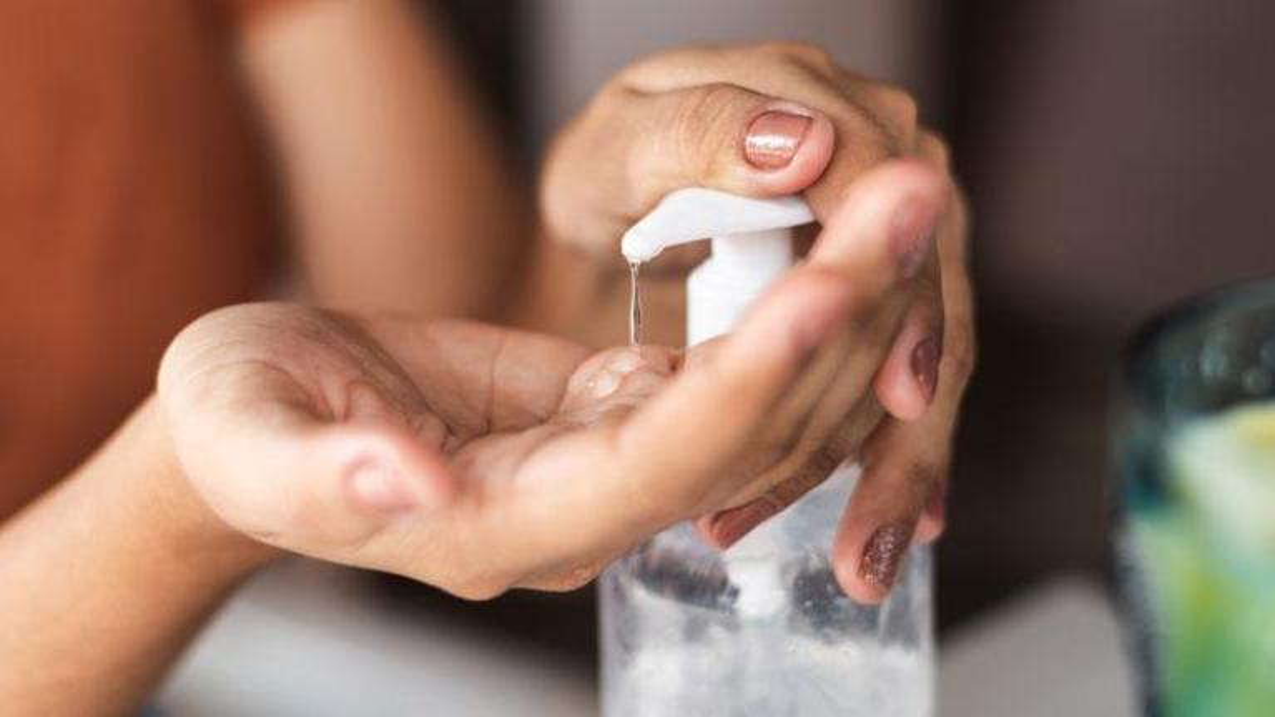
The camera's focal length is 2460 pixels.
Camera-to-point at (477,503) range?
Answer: About 0.422 meters
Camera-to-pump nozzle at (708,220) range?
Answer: About 0.476 meters
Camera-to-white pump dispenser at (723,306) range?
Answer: About 0.504 meters
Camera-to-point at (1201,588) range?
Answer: About 0.515 meters
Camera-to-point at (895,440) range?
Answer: About 0.511 meters
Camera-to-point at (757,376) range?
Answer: About 0.406 meters
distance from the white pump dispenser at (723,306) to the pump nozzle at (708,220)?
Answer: About 0.032 meters
